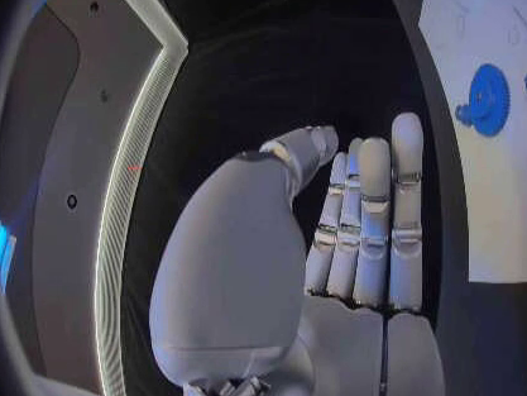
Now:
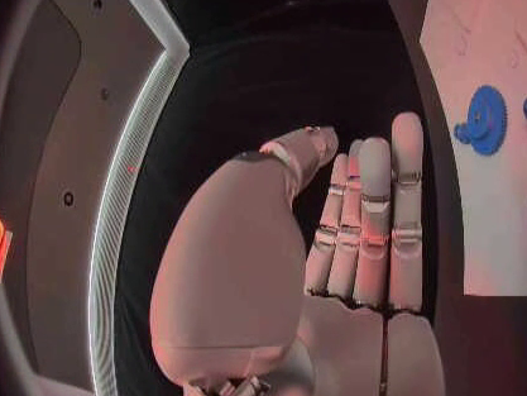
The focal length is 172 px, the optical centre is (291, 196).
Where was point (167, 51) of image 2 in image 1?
[165, 49]
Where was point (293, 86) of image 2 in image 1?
[293, 78]
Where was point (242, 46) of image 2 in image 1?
[240, 40]
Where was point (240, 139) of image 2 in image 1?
[241, 133]
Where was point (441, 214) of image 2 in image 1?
[445, 200]
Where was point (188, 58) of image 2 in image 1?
[187, 55]
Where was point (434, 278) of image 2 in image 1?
[438, 267]
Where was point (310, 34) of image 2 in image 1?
[308, 25]
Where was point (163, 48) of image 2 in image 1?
[161, 47]
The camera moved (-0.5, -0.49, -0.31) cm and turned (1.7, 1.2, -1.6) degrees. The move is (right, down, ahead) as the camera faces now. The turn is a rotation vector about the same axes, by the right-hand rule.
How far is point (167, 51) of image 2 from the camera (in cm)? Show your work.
Same point in image 1: (165, 49)
Lens distortion: too large to triangulate
Depth ≈ 106.1 cm
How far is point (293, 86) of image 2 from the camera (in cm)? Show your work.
Same point in image 1: (293, 78)
Lens distortion: too large to triangulate
Depth ≈ 65.3 cm
